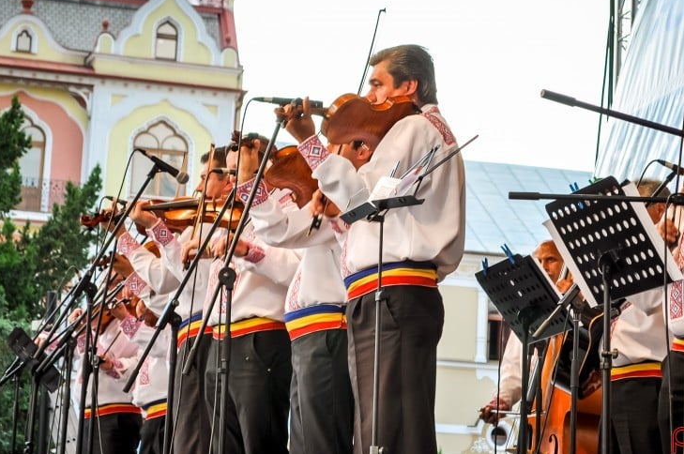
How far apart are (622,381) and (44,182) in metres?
18.1

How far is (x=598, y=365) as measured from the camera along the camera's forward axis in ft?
18.8

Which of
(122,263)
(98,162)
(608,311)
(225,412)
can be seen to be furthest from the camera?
(98,162)

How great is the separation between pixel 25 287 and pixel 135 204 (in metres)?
8.96

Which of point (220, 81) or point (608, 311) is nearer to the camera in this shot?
point (608, 311)

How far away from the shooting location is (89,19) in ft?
78.4

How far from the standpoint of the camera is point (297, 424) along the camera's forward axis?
5.14m

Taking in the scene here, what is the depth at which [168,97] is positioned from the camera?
22.8 meters

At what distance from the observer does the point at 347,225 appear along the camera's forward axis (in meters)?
5.05

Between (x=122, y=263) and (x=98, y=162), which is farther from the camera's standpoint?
(x=98, y=162)

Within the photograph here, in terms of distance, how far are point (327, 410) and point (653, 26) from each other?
415cm

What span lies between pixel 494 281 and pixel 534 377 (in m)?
0.79

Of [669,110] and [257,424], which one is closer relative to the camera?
[257,424]

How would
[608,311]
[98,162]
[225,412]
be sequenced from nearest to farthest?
1. [608,311]
2. [225,412]
3. [98,162]

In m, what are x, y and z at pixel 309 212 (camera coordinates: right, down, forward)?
(-0.14, -0.06, 5.18)

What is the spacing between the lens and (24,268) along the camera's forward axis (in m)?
14.9

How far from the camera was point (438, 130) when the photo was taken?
15.6ft

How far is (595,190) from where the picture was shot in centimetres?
439

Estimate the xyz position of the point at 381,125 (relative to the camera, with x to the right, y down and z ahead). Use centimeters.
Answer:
(16, -41, 481)

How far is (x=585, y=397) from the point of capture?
19.4 feet

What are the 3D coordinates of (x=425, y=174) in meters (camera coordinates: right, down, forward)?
(0.30, -0.19, 4.32)

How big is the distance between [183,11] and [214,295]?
765 inches

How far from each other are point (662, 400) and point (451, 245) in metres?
1.24
